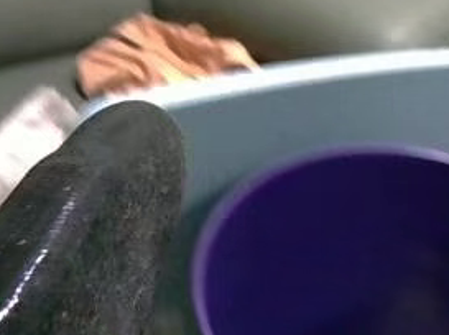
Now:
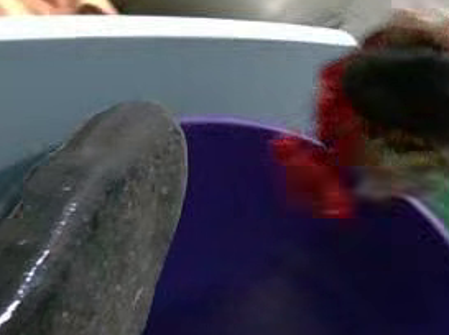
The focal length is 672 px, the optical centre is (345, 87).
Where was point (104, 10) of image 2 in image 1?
[247, 66]
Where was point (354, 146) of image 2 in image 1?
moved
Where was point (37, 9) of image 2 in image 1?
[192, 73]
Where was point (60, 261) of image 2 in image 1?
on the gripper
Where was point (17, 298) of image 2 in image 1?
on the gripper
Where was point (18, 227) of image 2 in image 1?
on the gripper
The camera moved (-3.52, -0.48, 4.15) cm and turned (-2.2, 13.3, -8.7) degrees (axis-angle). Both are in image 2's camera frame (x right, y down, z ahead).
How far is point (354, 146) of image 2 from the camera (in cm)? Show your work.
In image 1: it moved, so can't triangulate
Depth: about 23.3 cm
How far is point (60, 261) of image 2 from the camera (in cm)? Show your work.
In image 1: it moves with the camera, so can't triangulate
Depth: about 6.2 cm
